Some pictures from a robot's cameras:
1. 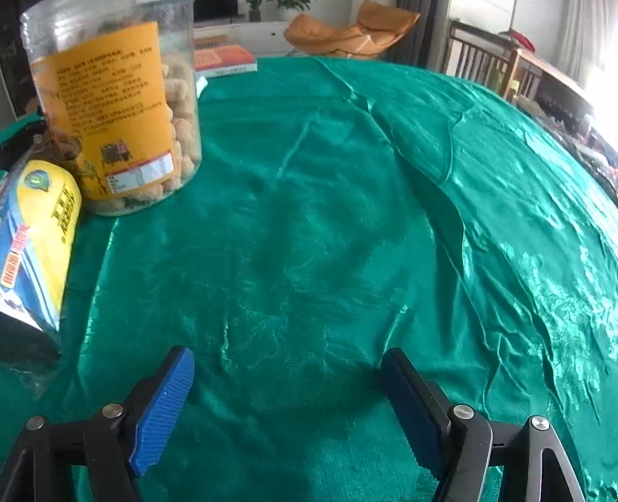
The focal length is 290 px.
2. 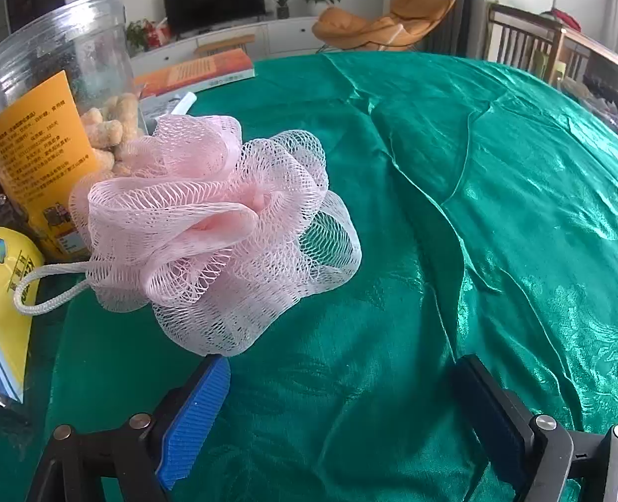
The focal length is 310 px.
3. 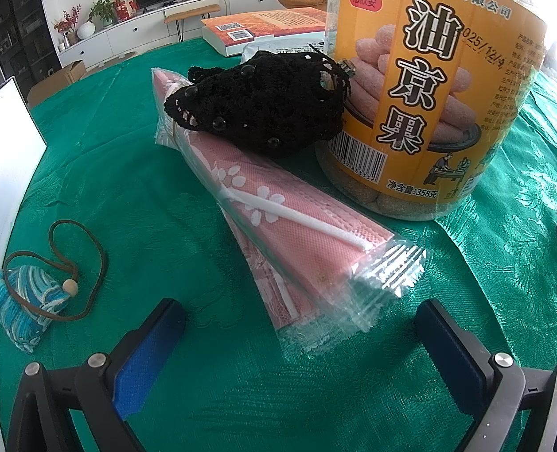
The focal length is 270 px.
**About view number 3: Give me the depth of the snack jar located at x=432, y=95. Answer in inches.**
About 3.0 inches.

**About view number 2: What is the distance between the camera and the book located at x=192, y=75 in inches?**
About 14.9 inches.

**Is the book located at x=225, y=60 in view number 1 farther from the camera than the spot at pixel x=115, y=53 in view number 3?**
No.

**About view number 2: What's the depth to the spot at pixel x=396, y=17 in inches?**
About 65.3 inches.

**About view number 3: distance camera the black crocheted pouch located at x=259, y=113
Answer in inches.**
About 3.7 inches.

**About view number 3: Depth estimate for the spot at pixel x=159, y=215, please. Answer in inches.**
About 5.7 inches.

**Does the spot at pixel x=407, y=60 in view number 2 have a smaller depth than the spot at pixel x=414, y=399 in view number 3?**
No.

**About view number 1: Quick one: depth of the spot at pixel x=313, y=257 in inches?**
About 6.1 inches.

